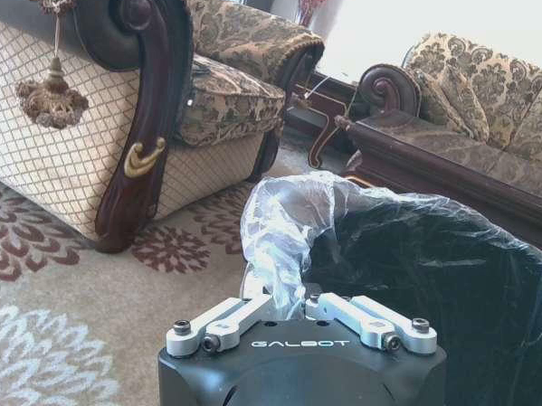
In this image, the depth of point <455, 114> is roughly 1.729 m.
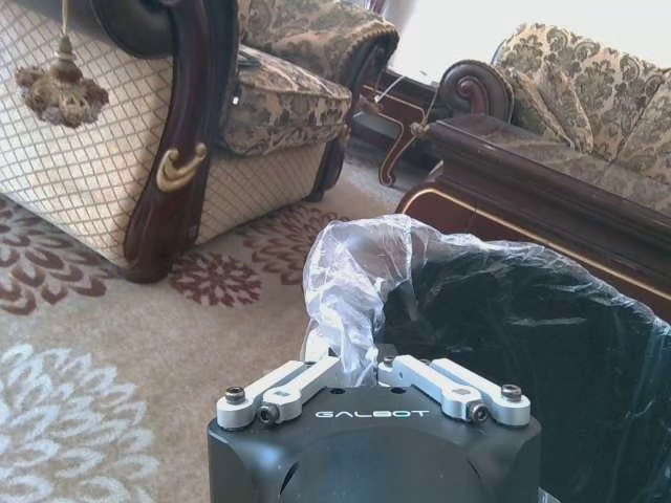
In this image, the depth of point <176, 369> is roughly 0.706 m.
